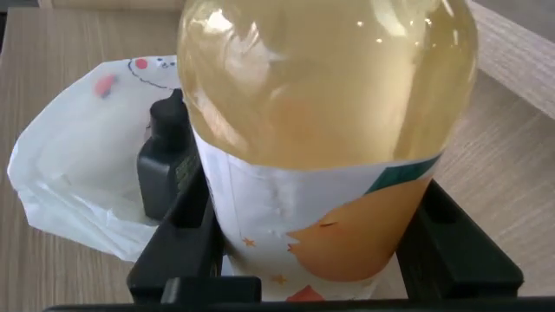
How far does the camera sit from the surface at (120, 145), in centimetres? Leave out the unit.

32.2

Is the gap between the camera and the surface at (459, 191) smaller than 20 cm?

No.

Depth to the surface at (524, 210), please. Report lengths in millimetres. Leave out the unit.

279

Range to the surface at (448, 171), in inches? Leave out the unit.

13.1

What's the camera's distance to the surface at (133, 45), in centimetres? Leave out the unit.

49.2

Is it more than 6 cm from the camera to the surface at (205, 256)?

Yes.

